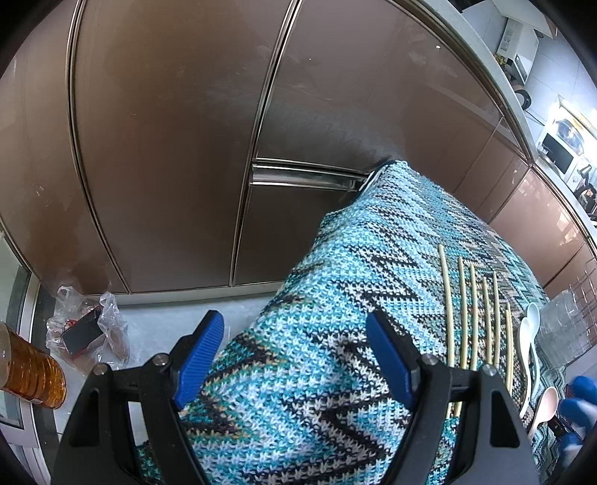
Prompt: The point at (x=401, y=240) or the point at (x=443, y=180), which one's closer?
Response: the point at (x=401, y=240)

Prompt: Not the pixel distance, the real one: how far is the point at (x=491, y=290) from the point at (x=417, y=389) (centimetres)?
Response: 26 cm

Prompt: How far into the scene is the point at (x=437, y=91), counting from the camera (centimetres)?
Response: 27 cm

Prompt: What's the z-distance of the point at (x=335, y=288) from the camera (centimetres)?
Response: 15 cm

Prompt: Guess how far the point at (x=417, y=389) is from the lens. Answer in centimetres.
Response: 6 cm

